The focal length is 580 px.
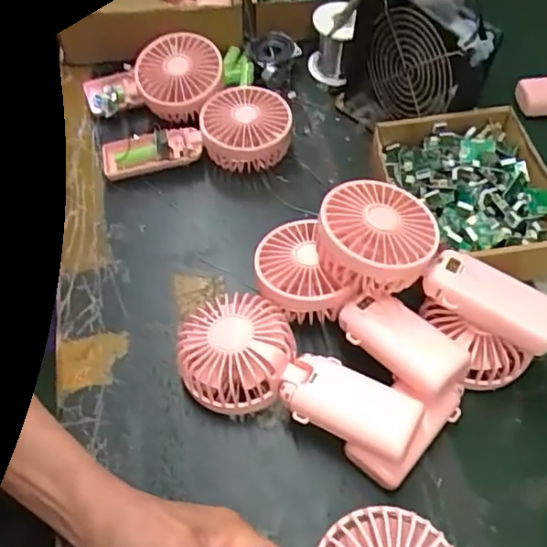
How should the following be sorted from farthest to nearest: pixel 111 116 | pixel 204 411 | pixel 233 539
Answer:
pixel 111 116, pixel 204 411, pixel 233 539

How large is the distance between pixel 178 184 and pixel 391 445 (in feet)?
1.056

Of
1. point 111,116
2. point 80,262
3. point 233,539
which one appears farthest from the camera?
point 111,116

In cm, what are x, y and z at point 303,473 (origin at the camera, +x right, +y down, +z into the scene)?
(2.1, 14.4, 42.2)

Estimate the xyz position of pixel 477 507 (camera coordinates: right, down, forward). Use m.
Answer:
(0.140, 0.160, 0.401)

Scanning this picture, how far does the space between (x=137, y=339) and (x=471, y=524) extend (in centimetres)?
28.0

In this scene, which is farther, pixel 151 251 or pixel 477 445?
pixel 151 251

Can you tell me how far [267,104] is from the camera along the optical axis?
1.852 ft

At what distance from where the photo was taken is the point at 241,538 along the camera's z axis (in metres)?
0.350

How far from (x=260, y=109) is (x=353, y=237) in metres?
0.200

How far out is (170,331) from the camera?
1.539 ft

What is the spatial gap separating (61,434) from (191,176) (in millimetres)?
278

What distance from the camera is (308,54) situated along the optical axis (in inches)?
26.22

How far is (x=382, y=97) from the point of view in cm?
62.6

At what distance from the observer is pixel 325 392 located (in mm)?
396

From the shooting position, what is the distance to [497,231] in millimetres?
471

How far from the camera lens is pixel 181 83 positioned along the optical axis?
1.864 feet

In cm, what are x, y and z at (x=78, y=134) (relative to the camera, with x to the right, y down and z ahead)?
(-20.1, -14.4, 60.1)

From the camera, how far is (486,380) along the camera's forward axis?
43.7cm

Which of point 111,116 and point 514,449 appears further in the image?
point 111,116

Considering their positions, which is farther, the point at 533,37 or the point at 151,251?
the point at 533,37

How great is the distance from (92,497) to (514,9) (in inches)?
29.19

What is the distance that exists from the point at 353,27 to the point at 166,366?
0.376m
